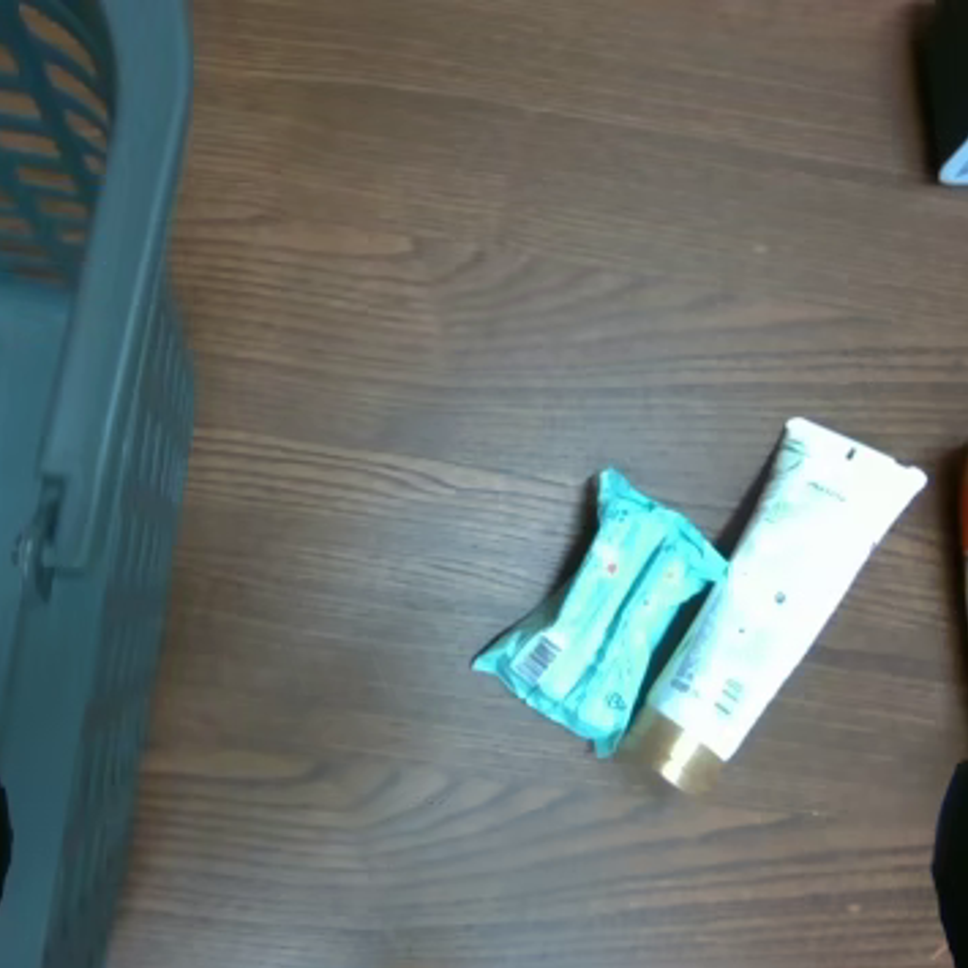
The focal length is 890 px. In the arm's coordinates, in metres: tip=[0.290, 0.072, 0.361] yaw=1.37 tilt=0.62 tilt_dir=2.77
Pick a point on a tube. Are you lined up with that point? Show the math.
Tube: pixel (841, 489)
Going straight down, the gripper lands at: (373, 664)
Offset right in the picture ≈ 0.241 m
Offset up in the picture ≈ 0.092 m
Picture right, in the arm's axes = (cos(yaw), sin(yaw)) = (cos(1.37), sin(1.37)) = (0.199, 0.980)
Picture up, in the arm's axes = (-sin(yaw), cos(yaw)) = (-0.980, 0.199)
Move = offset right × picture right + offset up × picture up = 0.241 × (0.199, 0.980) + 0.092 × (-0.980, 0.199) = (-0.042, 0.254) m
Goal = tip + move = (0.290, 0.072) + (-0.042, 0.254) = (0.248, 0.326) m
Distance to move = √((-0.042)² + 0.254²) = 0.257 m
Lined up (within 0.02 m)? 0.257 ≥ 0.02, so no
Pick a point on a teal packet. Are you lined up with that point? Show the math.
Teal packet: pixel (568, 658)
Going straight down, the gripper lands at: (373, 664)
Offset right in the picture ≈ 0.096 m
Offset up in the picture ≈ 0.004 m
Picture right, in the arm's axes = (cos(yaw), sin(yaw)) = (cos(1.37), sin(1.37)) = (0.199, 0.980)
Picture up, in the arm's axes = (-sin(yaw), cos(yaw)) = (-0.980, 0.199)
Move = offset right × picture right + offset up × picture up = 0.096 × (0.199, 0.980) + 0.004 × (-0.980, 0.199) = (0.015, 0.095) m
Goal = tip + move = (0.290, 0.072) + (0.015, 0.095) = (0.305, 0.167) m
Distance to move = √(0.015² + 0.095²) = 0.096 m
Lined up (within 0.02 m)? 0.096 ≥ 0.02, so no
